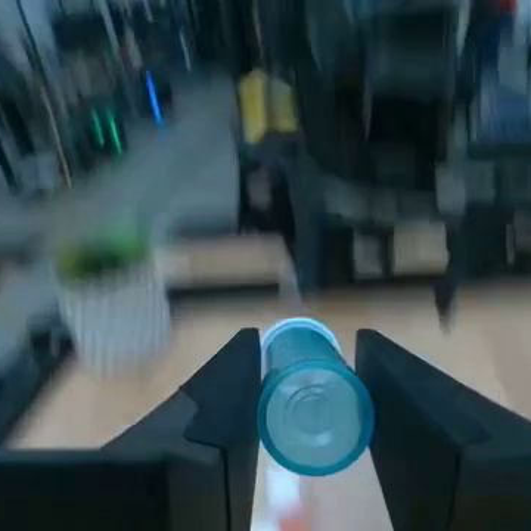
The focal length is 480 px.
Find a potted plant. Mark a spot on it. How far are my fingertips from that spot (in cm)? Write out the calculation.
Where the fingertips would meet: at (312, 353), depth ≈ 11.0 cm
Potted plant: at (111, 289), depth ≈ 56.0 cm
Ahead = object depth - fingertip depth = 56.0 - 11.0 = 45.0 cm
Right of the fingertips ≈ -19.4 cm
Down from the fingertips ≈ 0.4 cm
Straight-line distance = √(ahead² + right² + down²) = √(45.0² + (-19.4)² + 0.4²) = 49.0 cm
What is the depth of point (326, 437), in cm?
8.5
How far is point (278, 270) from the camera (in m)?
0.742
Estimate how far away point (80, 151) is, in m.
4.597
